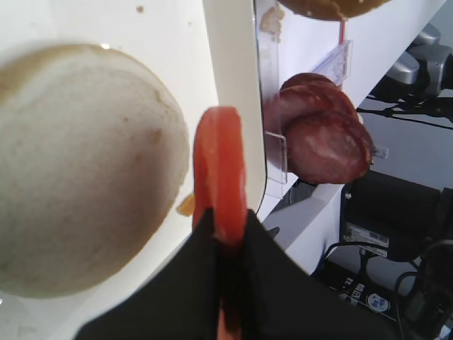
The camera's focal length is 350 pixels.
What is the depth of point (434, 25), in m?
0.99
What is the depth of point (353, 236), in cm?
42.5
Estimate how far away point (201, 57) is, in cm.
17.9
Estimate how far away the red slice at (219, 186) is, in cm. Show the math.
Real size ≈ 3.8 cm
Edge pixels: (219, 240), (221, 107)
Size in pixels = √((221 − 219)² + (240 − 107)²) = 133 px
Distance = focal length × real size / size in pixels = 350 × 3.8 / 133 = 10.0 cm
